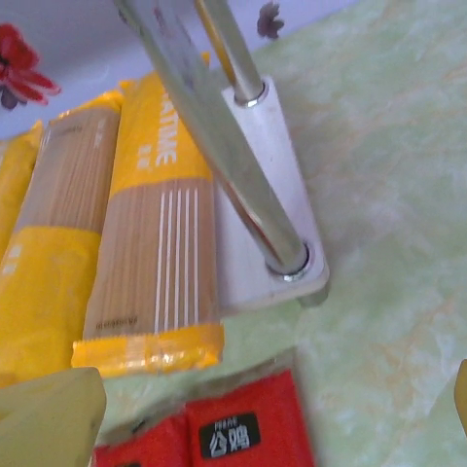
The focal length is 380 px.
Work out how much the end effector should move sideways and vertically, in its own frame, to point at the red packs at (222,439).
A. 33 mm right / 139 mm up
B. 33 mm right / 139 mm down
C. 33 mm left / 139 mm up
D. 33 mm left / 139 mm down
D.
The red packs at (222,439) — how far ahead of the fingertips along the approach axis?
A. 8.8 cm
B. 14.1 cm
A.
